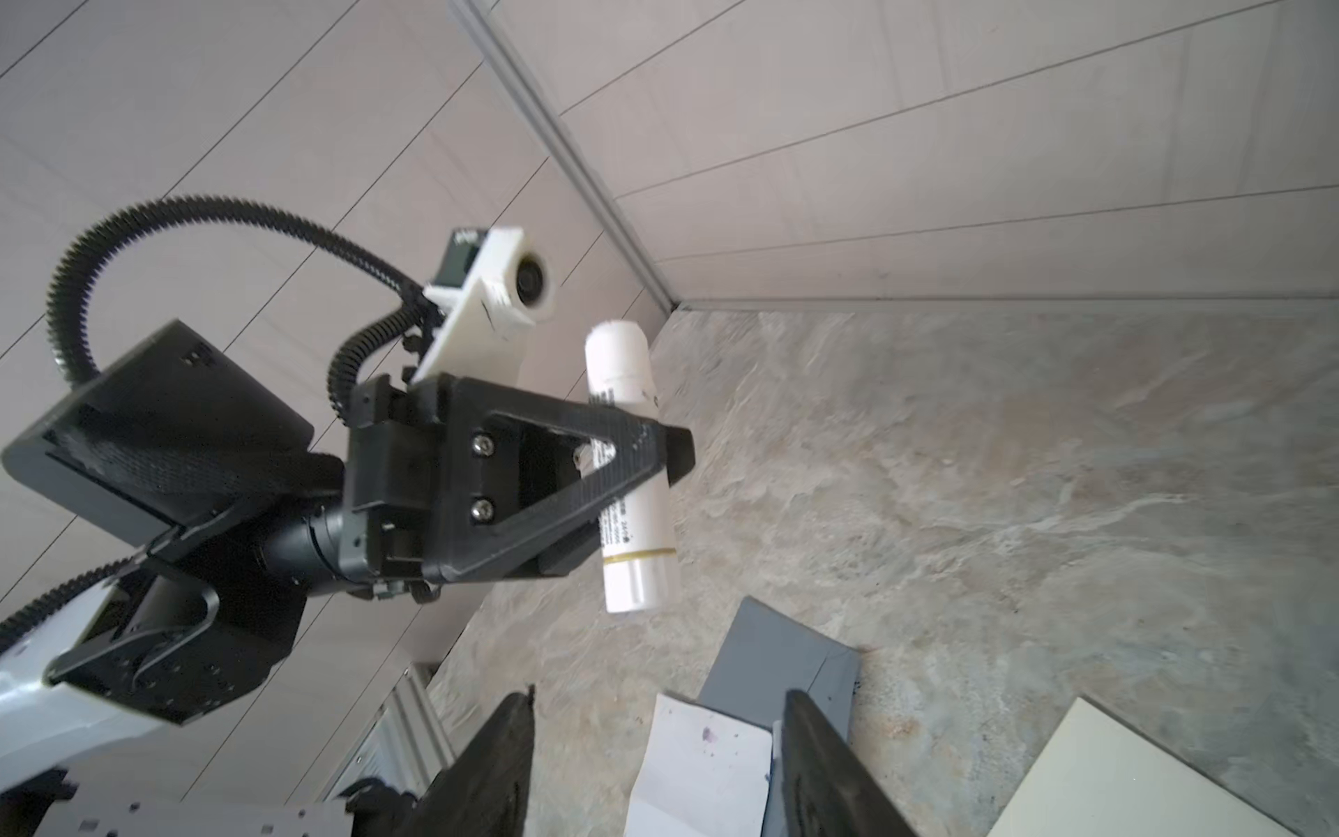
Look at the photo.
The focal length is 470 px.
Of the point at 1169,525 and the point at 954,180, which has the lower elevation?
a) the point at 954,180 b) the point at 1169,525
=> b) the point at 1169,525
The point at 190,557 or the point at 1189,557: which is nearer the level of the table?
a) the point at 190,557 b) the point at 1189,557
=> b) the point at 1189,557
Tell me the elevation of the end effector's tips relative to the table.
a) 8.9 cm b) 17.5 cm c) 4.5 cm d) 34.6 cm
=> d) 34.6 cm
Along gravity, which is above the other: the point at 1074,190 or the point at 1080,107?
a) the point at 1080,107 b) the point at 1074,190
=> a) the point at 1080,107
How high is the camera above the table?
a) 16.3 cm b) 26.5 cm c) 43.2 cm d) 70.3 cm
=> c) 43.2 cm
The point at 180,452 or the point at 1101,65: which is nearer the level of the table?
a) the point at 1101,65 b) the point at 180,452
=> a) the point at 1101,65
